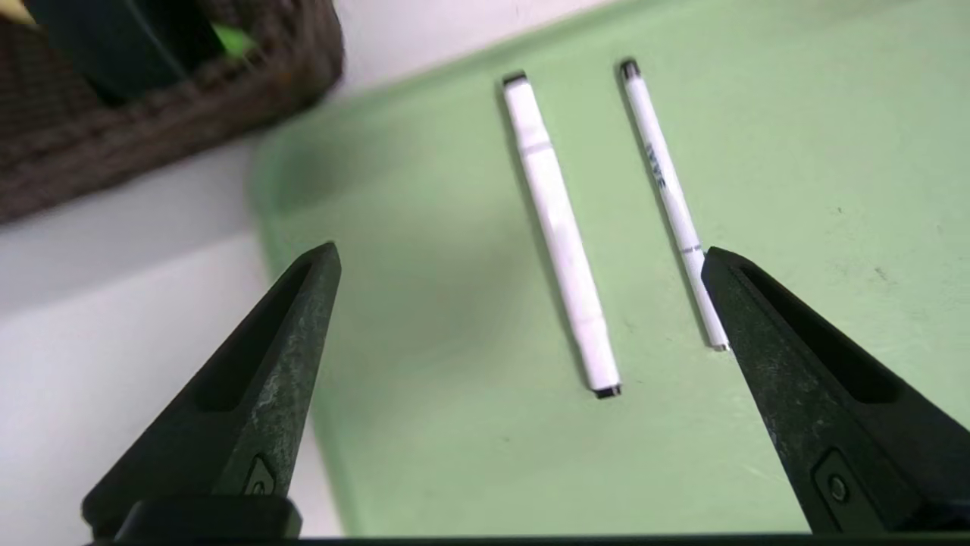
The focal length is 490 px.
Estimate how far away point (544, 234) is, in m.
0.23
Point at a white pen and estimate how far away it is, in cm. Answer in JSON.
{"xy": [547, 186], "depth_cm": 21.9}
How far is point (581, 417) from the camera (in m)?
0.23
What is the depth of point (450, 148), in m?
0.24
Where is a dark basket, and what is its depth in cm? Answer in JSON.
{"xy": [79, 145], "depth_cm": 15.7}
